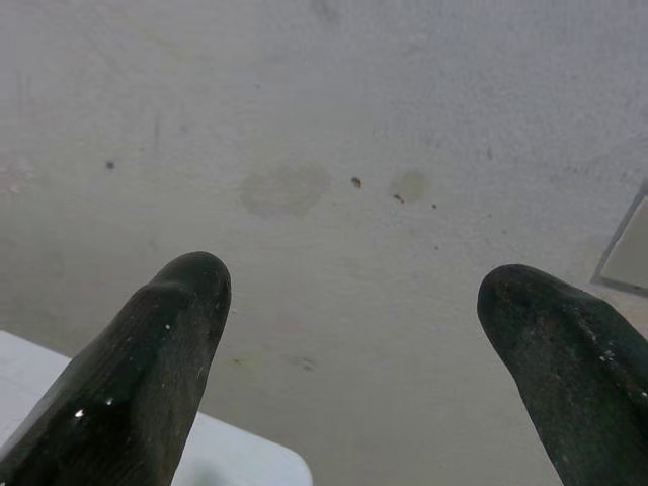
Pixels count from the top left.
Operator: Hey, which is nearer the camera, point [300, 123] or point [566, 456]? Answer in a sentence.
Robot: I'd say point [566, 456].
Operator: Find out if point [383, 203] is farther than 13 cm from the camera
Return a boolean.
Robot: True
Operator: What depth does the camera see point [82, 37] at (cm)? Answer in a sentence.
Robot: I'd estimate 34.2 cm.
Operator: How much distance separates the camera from point [528, 374] (cm)? Tell me briefly.
Robot: About 8.2 cm.
Operator: camera to point [172, 436] distance pls
Answer in cm. Tell me briefly.
Robot: Close to 7.0 cm.
Operator: How far into the scene is point [83, 250], counting from the camera (cm)? Tell me briefly.
Robot: 43.0 cm, roughly.
Operator: How far does point [83, 250] sit from point [383, 203] (cm)? Tell me briefly.
Robot: approx 32.4 cm
